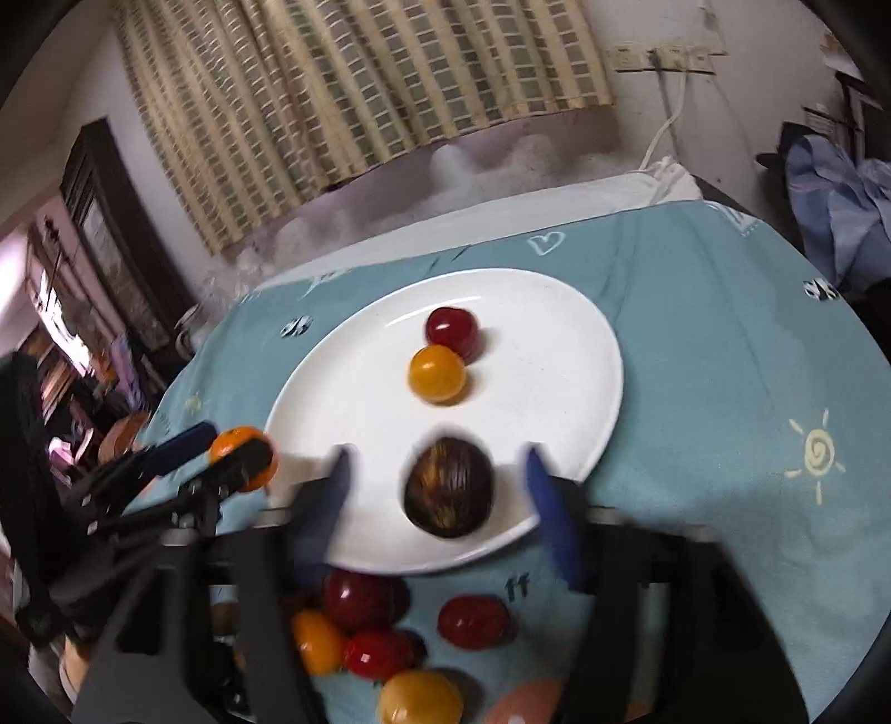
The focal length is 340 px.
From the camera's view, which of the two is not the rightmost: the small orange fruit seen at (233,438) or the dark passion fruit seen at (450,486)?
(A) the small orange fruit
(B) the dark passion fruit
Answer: A
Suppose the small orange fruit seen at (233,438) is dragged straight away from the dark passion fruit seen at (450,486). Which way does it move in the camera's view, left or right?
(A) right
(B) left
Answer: B
